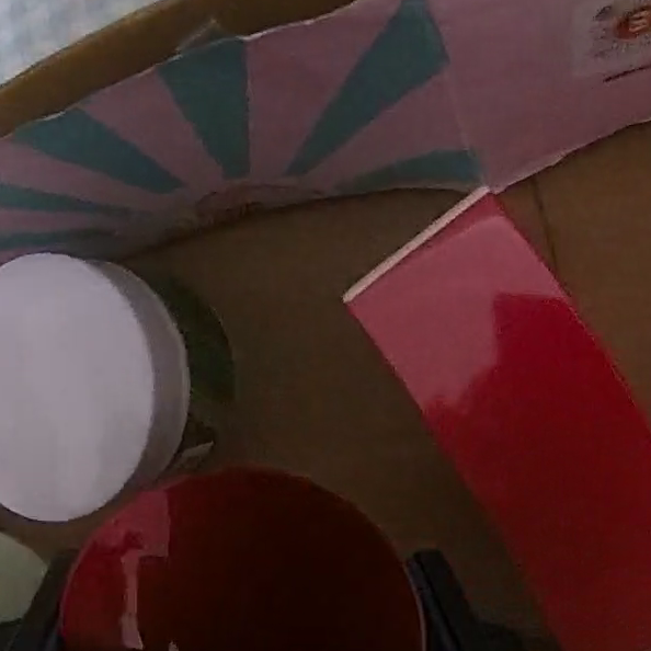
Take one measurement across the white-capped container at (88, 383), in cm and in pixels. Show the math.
True span ≈ 6.5 cm
Edge pixels: (62, 521), (107, 263)
Span in the image = √((107 - 62)² + (521 - 263)²) = 262 px
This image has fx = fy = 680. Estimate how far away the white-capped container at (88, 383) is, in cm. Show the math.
Depth = focal length × true span / span in the image = 680 × 6.5 / 262 = 16.9 cm
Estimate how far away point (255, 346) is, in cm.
19.2
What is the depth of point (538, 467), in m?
0.13
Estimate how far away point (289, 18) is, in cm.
9.4
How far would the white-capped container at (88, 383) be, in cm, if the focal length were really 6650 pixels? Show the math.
Depth = focal length × true span / span in the image = 6650 × 6.5 / 262 = 165.0 cm
